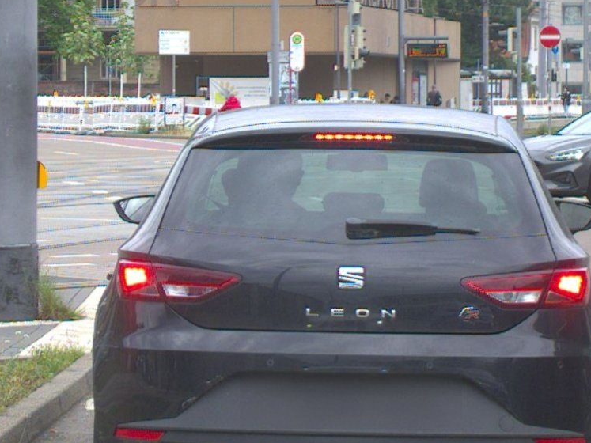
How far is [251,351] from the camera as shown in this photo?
8.65 meters

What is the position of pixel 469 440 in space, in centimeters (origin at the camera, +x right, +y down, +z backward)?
(54, 67, -849)

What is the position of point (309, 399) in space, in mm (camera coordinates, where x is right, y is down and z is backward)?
(43, 557, -8566)

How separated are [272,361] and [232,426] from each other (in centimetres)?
26

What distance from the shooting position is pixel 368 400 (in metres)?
8.63

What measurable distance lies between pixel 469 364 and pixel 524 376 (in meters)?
0.19

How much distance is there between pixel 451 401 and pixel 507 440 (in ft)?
0.95

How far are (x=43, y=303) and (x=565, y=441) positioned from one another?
366 inches

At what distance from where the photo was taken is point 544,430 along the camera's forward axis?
8.57 meters

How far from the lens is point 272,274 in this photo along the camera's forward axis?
8663 millimetres

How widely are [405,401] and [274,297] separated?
0.52 m

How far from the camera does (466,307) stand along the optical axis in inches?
335

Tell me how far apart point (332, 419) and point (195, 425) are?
0.44 m

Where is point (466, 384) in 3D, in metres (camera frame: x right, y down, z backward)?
(0.53, 0.50, -8.52)

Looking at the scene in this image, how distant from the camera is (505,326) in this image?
859 cm

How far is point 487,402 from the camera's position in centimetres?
855

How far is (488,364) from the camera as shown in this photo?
336 inches

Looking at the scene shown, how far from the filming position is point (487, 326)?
8533 millimetres
